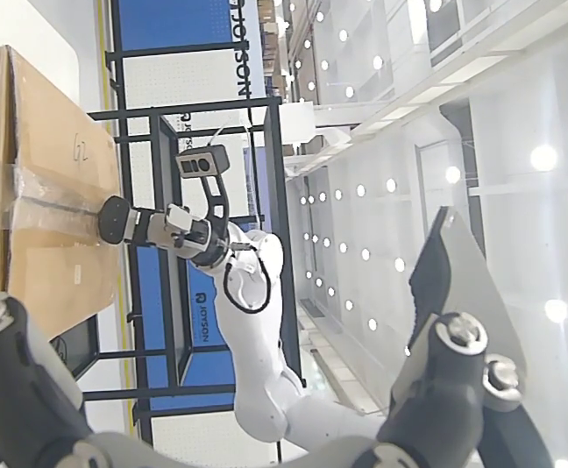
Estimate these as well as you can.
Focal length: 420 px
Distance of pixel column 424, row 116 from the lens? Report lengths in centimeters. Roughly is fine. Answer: Pixel column 424, row 116 sits about 559cm away.
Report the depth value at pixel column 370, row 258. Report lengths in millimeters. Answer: It's about 6510mm away.
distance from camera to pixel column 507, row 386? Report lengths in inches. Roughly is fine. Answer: Approximately 3in.
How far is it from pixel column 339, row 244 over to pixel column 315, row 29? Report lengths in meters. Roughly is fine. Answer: Looks like 3.19m.
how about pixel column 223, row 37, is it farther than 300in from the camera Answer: No
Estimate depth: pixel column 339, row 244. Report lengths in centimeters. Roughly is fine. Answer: The depth is 661cm.
